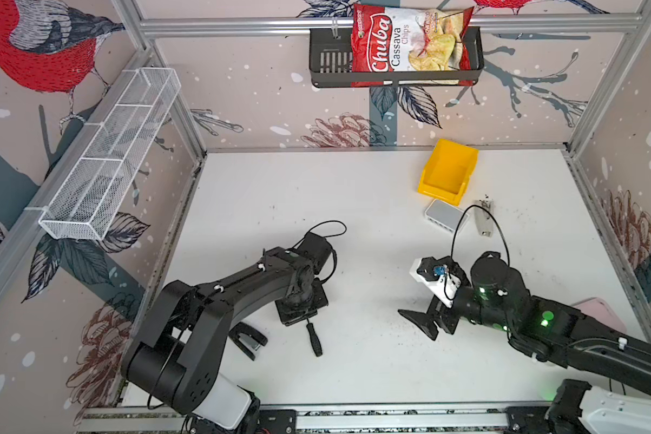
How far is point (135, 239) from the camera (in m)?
0.958
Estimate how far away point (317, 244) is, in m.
0.757
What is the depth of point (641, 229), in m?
0.980
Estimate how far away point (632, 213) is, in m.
1.013
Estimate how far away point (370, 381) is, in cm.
81.1
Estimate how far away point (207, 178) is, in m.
1.187
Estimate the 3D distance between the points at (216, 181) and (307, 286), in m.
0.614
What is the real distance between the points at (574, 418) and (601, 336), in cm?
20.8
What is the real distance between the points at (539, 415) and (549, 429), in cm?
2.9
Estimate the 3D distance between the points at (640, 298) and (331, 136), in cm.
94.1
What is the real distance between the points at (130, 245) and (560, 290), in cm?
103.8
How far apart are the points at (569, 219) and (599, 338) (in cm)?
60.5
